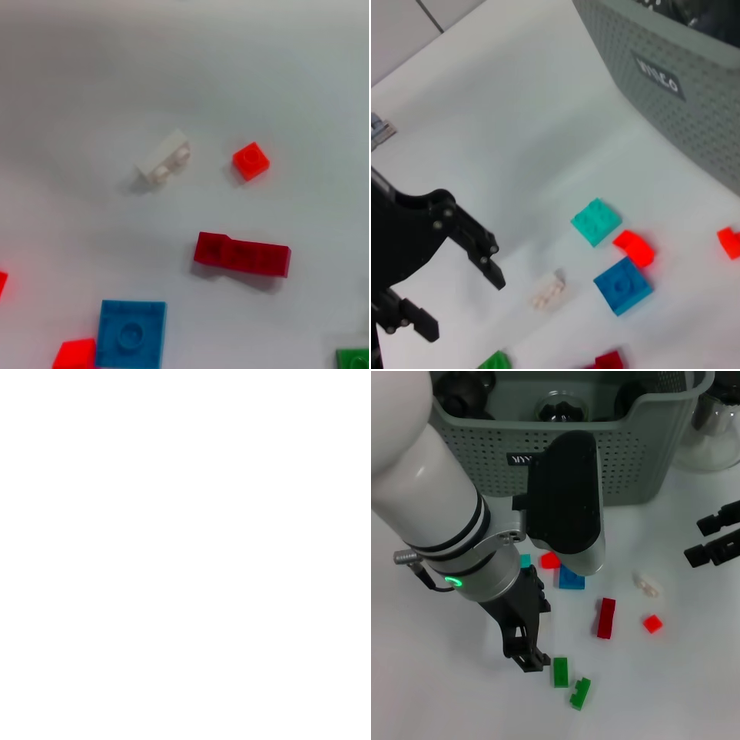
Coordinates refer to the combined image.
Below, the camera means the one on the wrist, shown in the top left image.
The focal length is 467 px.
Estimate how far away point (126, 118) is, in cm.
28.0
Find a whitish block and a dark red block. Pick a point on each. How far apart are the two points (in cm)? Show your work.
Whitish block: at (163, 156), depth ≈ 25.6 cm
Dark red block: at (242, 254), depth ≈ 24.6 cm
Offset across the image ≈ 6.8 cm
Depth offset = 25.6 − 24.6 = 1.0 cm
Straight-line distance = √(offset across the image² + depth offset²) = √(6.8² + 1.0²) = 6.9 cm
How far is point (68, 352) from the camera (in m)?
0.22
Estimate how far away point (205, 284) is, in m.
0.25
